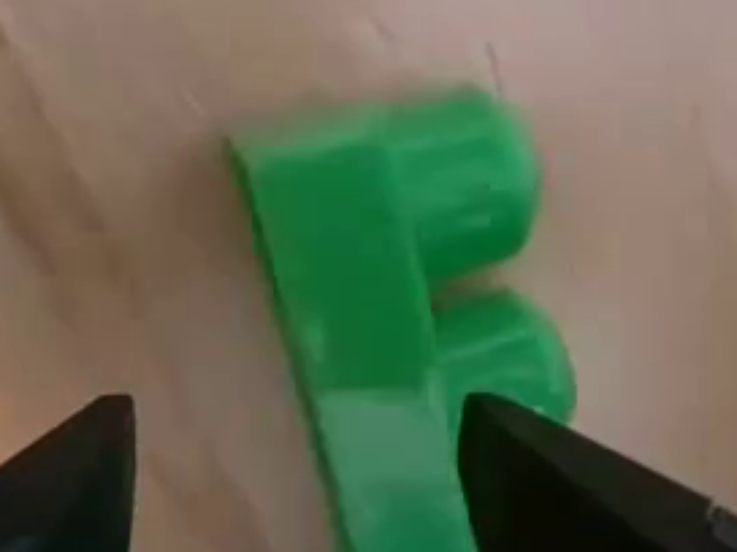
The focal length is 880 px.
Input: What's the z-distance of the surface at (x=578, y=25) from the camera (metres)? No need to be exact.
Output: about 0.14 metres
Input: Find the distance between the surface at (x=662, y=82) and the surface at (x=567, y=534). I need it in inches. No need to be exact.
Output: about 3 inches
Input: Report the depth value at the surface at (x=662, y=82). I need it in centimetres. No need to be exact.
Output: about 15 centimetres
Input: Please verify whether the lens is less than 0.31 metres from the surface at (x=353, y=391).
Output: yes
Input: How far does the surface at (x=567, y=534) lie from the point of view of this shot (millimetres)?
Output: about 89 millimetres
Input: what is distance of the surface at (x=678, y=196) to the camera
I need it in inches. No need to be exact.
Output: about 6 inches
